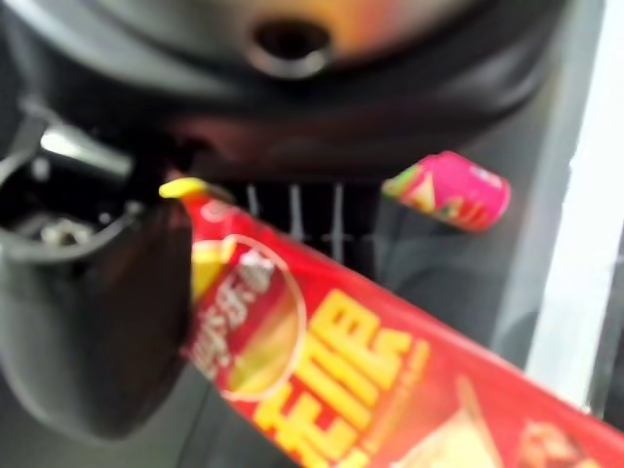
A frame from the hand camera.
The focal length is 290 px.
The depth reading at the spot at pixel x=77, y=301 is 0.052 metres.
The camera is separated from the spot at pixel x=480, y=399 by 0.067 metres.
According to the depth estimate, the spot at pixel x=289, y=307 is 0.079 metres from the camera.
